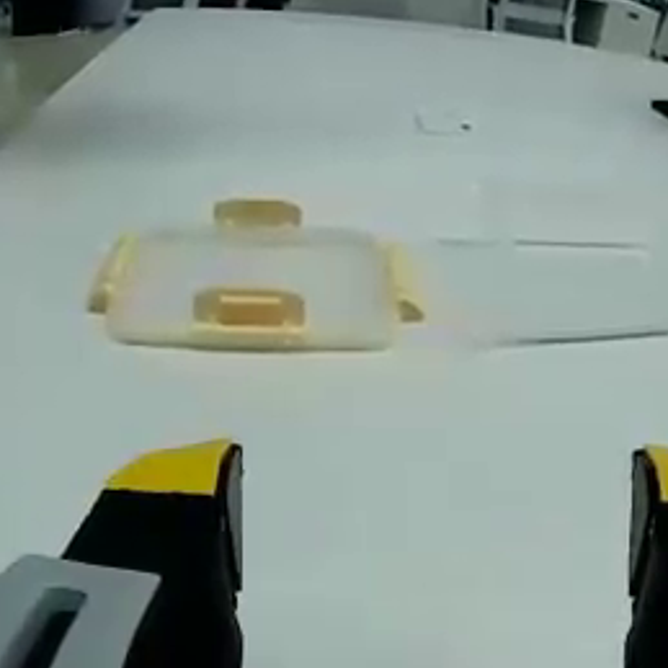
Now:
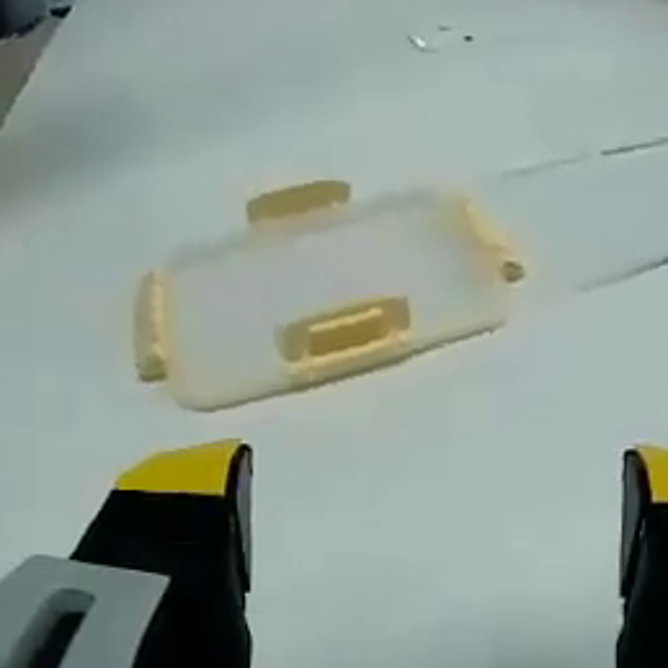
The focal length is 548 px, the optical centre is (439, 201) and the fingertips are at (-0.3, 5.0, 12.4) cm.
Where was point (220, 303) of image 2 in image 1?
[170, 274]
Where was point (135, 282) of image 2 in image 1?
[110, 241]
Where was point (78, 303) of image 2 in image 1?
[62, 245]
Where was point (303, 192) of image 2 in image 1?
[261, 206]
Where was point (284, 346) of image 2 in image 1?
[197, 308]
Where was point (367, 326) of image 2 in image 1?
[266, 310]
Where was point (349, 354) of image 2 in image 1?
[247, 331]
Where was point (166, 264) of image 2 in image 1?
[140, 235]
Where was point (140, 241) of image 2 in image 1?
[127, 213]
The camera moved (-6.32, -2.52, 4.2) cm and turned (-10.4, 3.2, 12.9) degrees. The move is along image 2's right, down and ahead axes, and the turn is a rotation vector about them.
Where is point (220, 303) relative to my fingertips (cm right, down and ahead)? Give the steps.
Same point in image 1: (170, 274)
Lens distortion: too large to triangulate
Depth: about 26.7 cm
Right of the camera: about -11.4 cm
Down from the camera: about 5.3 cm
From the fingertips = (right, down, depth) - fingertips = (-11.4, 5.3, 26.7) - (-0.3, 5.0, 12.4) = (-11.1, 0.3, 14.3) cm
Is that point where the fingertips would close? no
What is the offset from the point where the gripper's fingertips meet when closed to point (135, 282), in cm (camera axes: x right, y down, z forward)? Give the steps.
Same point in image 1: (110, 241)
Lens distortion: too large to triangulate
Depth: about 27.7 cm
Right of the camera: about -17.4 cm
Down from the camera: about 4.6 cm
From the fingertips = (right, down, depth) - fingertips = (-17.4, 4.6, 27.7) - (-0.3, 5.0, 12.4) = (-17.1, -0.4, 15.3) cm
Is that point where the fingertips would close? no
